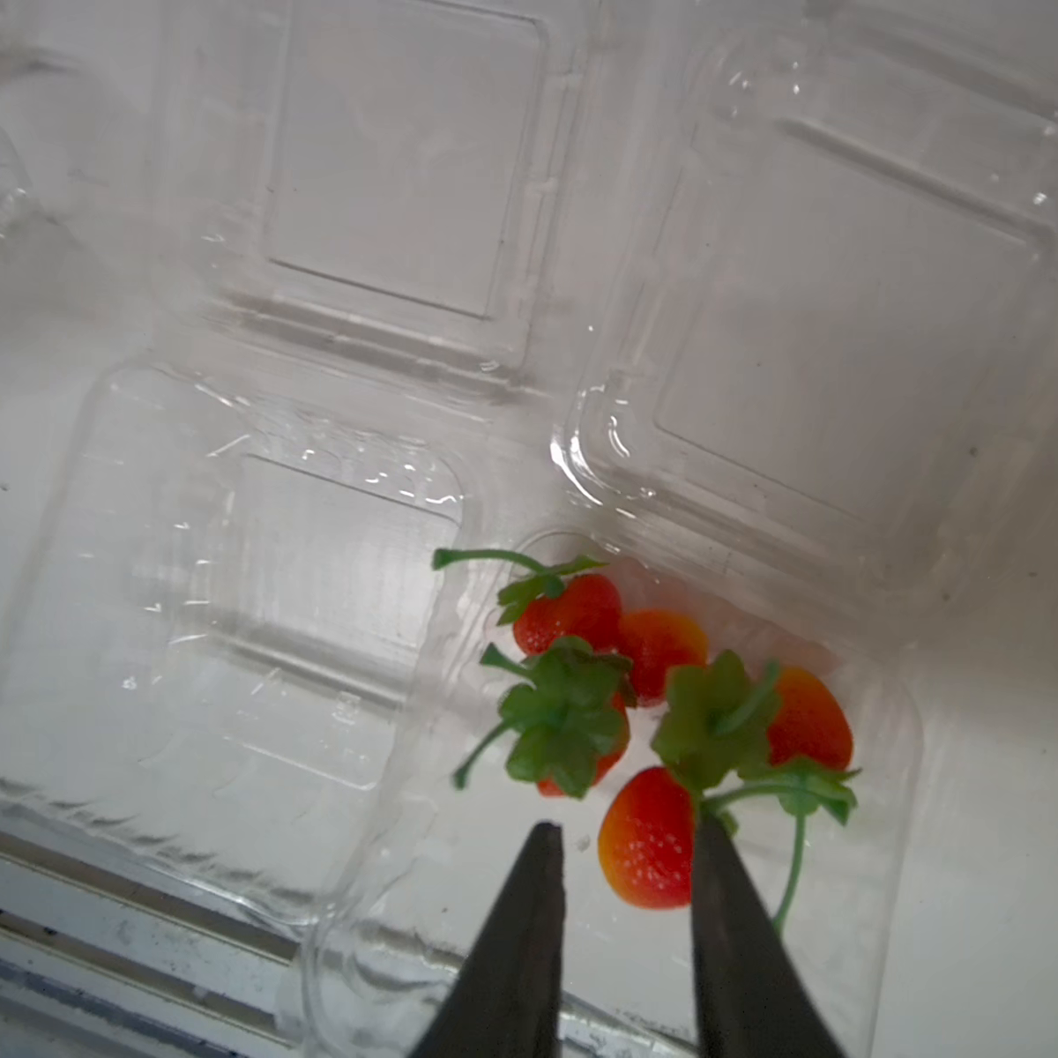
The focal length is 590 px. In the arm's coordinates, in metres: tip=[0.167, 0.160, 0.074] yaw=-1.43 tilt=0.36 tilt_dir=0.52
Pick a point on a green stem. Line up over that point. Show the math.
Green stem: pixel (506, 725)
Spot straight below the gripper: (634, 746)
Offset right in the picture ≈ -0.029 m
Offset up in the picture ≈ 0.002 m
Picture right, in the arm's axes = (cos(yaw), sin(yaw)) = (cos(-1.43), sin(-1.43)) = (0.140, -0.990)
Picture up, in the arm's axes = (-sin(yaw), cos(yaw)) = (0.990, 0.140)
Move = offset right × picture right + offset up × picture up = -0.029 × (0.140, -0.990) + 0.002 × (0.990, 0.140) = (-0.002, 0.029) m
Goal = tip + move = (0.167, 0.160) + (-0.002, 0.029) = (0.165, 0.189) m
Distance to move = √((-0.002)² + 0.029²) = 0.029 m
Lined up already (within 0.02 m)? 0.029 ≥ 0.02, so no
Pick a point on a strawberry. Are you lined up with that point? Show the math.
Strawberry: pixel (646, 839)
Spot straight below the gripper: (634, 746)
Offset right in the picture ≈ 0.003 m
Offset up in the picture ≈ -0.020 m
Picture right, in the arm's axes = (cos(yaw), sin(yaw)) = (cos(-1.43), sin(-1.43)) = (0.140, -0.990)
Picture up, in the arm's axes = (-sin(yaw), cos(yaw)) = (0.990, 0.140)
Move = offset right × picture right + offset up × picture up = 0.003 × (0.140, -0.990) + (-0.020) × (0.990, 0.140) = (-0.019, -0.006) m
Goal = tip + move = (0.167, 0.160) + (-0.019, -0.006) = (0.148, 0.154) m
Distance to move = √((-0.019)² + (-0.006)²) = 0.01992 m
Lined up (within 0.02 m)? 0.01992 < 0.02, so yes
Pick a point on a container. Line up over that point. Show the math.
Container: pixel (676, 288)
Spot straight below the gripper: (634, 746)
Offset right in the picture ≈ 0.007 m
Offset up in the picture ≈ 0.098 m
Picture right, in the arm's axes = (cos(yaw), sin(yaw)) = (cos(-1.43), sin(-1.43)) = (0.140, -0.990)
Picture up, in the arm's axes = (-sin(yaw), cos(yaw)) = (0.990, 0.140)
Move = offset right × picture right + offset up × picture up = 0.007 × (0.140, -0.990) + 0.098 × (0.990, 0.140) = (0.098, 0.007) m
Goal = tip + move = (0.167, 0.160) + (0.098, 0.007) = (0.265, 0.167) m
Distance to move = √(0.098² + 0.007²) = 0.098 m
Lined up already (within 0.02 m)? 0.098 ≥ 0.02, so no
